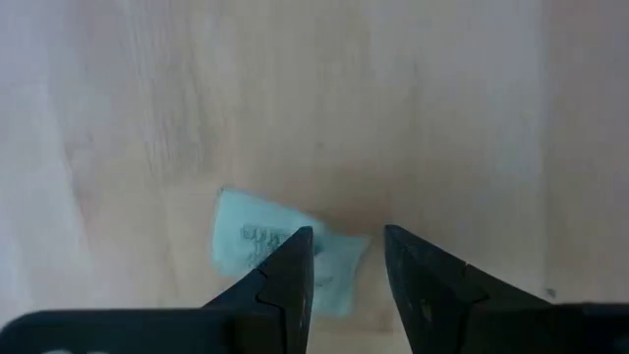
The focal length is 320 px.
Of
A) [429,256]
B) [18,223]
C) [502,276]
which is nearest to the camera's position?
[429,256]

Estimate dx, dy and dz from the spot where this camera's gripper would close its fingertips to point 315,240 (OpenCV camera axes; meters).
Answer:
(-0.010, 0.002, 0.004)

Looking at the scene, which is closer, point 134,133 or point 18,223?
point 134,133

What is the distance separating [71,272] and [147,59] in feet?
0.36

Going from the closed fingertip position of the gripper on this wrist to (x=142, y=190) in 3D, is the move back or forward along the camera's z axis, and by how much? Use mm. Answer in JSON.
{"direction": "forward", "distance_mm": 22}

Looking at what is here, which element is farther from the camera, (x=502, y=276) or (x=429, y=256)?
(x=502, y=276)

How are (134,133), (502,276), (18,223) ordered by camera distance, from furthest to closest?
(18,223) → (134,133) → (502,276)

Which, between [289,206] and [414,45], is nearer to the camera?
[414,45]

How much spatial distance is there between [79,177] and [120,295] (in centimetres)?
5.7

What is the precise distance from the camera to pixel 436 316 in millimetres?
70

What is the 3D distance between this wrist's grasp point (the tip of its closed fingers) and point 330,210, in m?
0.01

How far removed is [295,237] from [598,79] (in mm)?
93

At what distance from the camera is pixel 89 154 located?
13.6cm

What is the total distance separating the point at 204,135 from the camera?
11.9 cm

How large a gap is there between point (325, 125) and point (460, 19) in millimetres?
50

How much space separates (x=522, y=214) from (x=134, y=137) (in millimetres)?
142

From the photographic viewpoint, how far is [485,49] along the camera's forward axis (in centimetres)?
9.0

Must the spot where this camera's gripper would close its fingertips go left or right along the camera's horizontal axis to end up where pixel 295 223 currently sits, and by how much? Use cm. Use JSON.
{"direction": "left", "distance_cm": 1.8}

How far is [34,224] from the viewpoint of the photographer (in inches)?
6.03

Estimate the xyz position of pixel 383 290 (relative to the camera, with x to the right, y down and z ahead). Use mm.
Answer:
(24, 39, 112)

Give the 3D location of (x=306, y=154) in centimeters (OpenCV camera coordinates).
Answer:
(-0.4, -0.9, 11.0)

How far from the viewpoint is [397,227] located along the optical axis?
104mm

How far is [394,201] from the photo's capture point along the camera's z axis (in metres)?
0.10

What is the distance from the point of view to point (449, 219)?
0.332 ft

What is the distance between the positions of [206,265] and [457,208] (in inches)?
3.85

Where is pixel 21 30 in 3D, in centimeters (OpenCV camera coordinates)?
(-12.4, -6.3, 13.3)

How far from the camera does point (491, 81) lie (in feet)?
0.30
